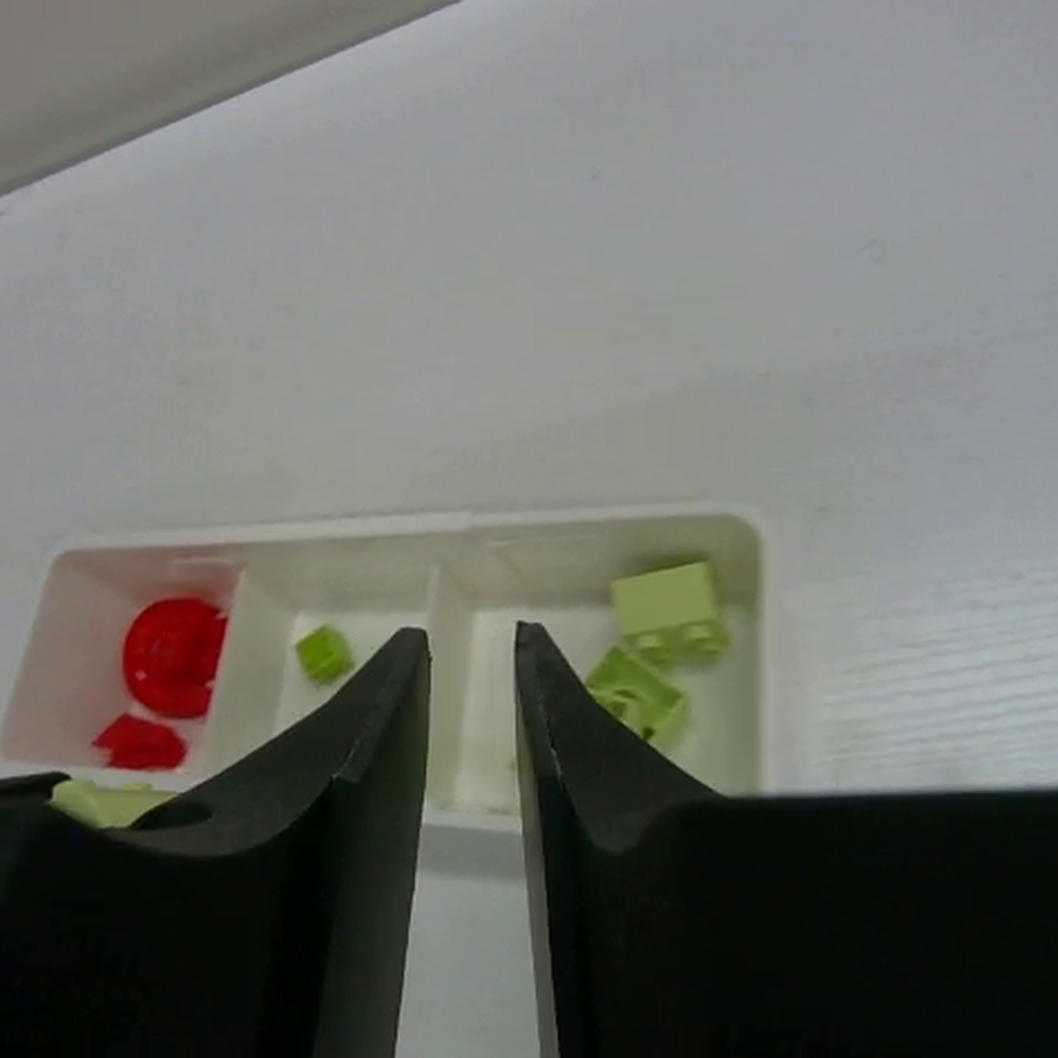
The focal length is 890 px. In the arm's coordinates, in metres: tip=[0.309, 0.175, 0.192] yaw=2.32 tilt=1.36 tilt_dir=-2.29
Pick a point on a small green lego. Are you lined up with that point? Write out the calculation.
Small green lego: at (668, 612)
Going straight down, the gripper lands at: (698, 800)
Offset right in the image ≈ 0.004 m
Offset up in the image ≈ 0.054 m
Image right, in the arm's axes = (cos(yaw), sin(yaw)) = (cos(2.32), sin(2.32)) = (-0.681, 0.732)
Image up, in the arm's axes = (-sin(yaw), cos(yaw)) = (-0.732, -0.681)
Move = offset right × image right + offset up × image up = 0.004 × (-0.681, 0.732) + 0.054 × (-0.732, -0.681) = (-0.042, -0.034) m
Goal = tip + move = (0.309, 0.175) + (-0.042, -0.034) = (0.267, 0.141) m
Length of the move = √((-0.042)² + (-0.034)²) = 0.054 m
Lined up (within 0.02 m)? 0.054 ≥ 0.02, so no
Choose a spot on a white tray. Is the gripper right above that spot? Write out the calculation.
White tray: at (456, 574)
Going straight down, the gripper lands at: (698, 800)
Offset right in the image ≈ -0.074 m
Offset up in the image ≈ 0.081 m
Image right, in the arm's axes = (cos(yaw), sin(yaw)) = (cos(2.32), sin(2.32)) = (-0.681, 0.732)
Image up, in the arm's axes = (-sin(yaw), cos(yaw)) = (-0.732, -0.681)
Move = offset right × image right + offset up × image up = -0.074 × (-0.681, 0.732) + 0.081 × (-0.732, -0.681) = (-0.009, -0.109) m
Goal = tip + move = (0.309, 0.175) + (-0.009, -0.109) = (0.300, 0.066) m
Length of the move = √((-0.009)² + (-0.109)²) = 0.109 m
Lined up (within 0.02 m)? 0.109 ≥ 0.02, so no
